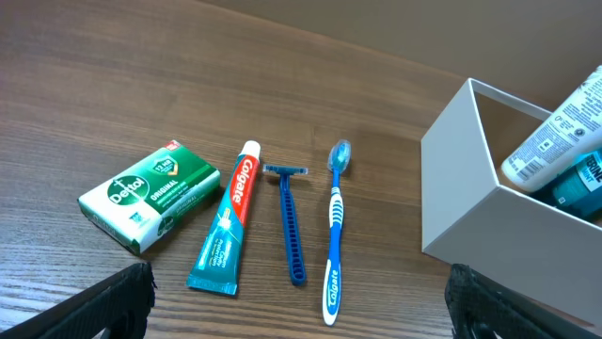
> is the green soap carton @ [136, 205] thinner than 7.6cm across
Yes
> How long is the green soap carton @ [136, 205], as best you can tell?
Around 8.6cm
